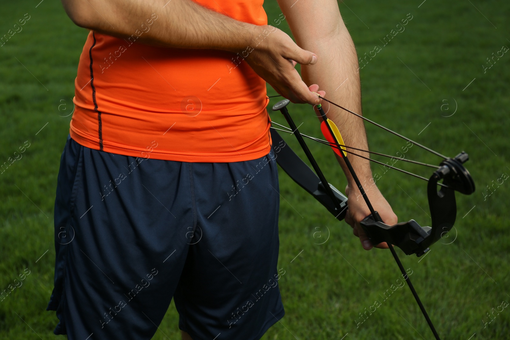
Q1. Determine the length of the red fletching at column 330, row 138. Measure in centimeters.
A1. around 7.0 centimetres

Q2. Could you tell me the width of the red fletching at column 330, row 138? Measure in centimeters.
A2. around 1.2 centimetres

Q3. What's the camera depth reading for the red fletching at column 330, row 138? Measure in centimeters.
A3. around 118.9 centimetres

